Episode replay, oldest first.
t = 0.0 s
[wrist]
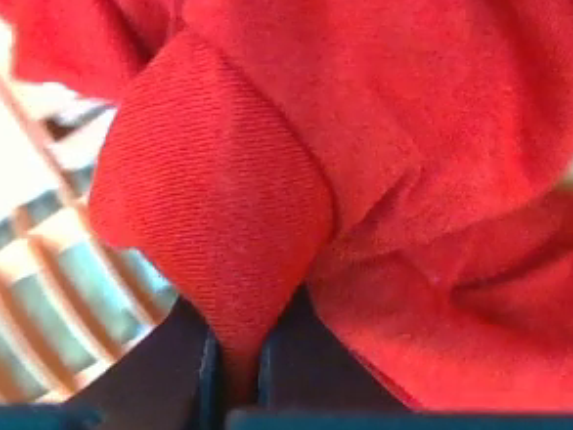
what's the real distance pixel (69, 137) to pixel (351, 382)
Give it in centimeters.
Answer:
About 13.8 cm.
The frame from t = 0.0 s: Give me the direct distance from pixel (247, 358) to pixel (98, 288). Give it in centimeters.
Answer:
About 12.4 cm.
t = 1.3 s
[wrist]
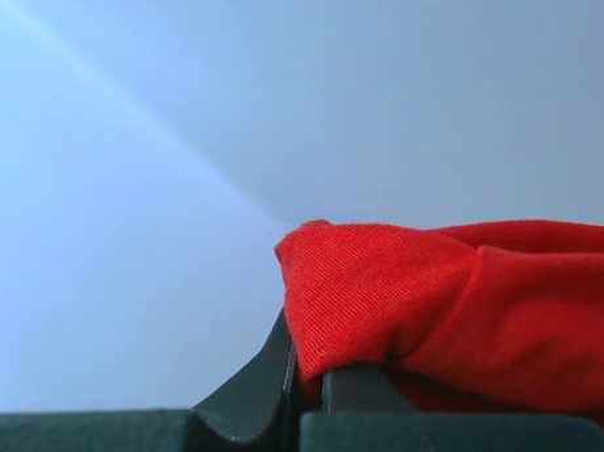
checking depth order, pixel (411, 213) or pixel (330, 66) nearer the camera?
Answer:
Pixel (330, 66).
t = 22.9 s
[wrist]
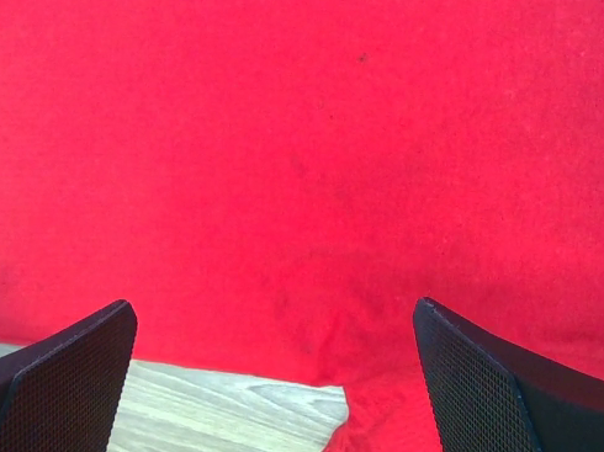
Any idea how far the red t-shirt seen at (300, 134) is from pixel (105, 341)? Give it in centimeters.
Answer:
About 20.2 cm.
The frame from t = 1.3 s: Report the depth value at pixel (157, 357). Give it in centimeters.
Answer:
About 82.9 cm.
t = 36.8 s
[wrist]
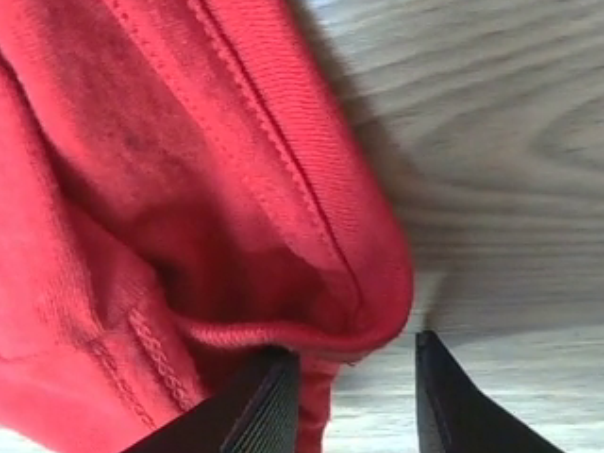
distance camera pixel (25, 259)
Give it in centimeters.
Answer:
About 13.3 cm.
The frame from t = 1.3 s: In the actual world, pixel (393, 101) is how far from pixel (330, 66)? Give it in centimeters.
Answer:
About 8.2 cm.
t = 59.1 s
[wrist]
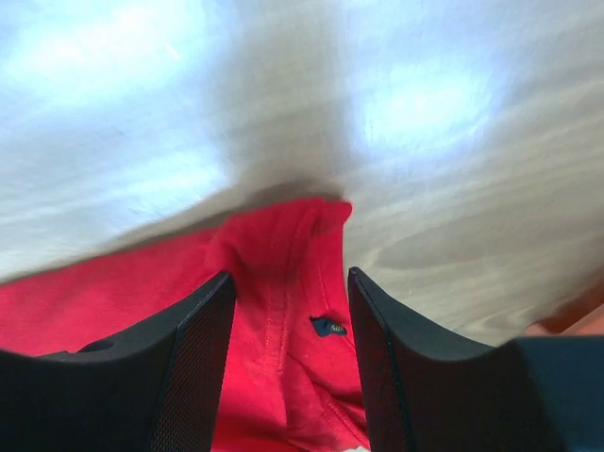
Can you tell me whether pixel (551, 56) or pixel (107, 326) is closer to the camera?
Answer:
Pixel (551, 56).
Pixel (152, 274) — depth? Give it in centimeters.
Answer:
About 18.1 cm.
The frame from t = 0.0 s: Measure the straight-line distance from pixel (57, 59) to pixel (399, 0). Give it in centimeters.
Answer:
About 7.8 cm.
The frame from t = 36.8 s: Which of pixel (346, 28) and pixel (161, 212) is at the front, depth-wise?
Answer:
Pixel (346, 28).
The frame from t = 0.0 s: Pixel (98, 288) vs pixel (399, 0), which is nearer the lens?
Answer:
Pixel (399, 0).
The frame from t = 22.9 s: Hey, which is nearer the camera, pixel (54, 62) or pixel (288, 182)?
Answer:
Pixel (288, 182).
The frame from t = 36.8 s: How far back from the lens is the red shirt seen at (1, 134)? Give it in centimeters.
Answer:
About 12.0 cm.
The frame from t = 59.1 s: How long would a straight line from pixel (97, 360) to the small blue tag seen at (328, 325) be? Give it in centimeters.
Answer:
About 15.2 cm.
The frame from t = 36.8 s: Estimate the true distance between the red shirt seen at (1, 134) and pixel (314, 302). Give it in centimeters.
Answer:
About 5.8 cm.
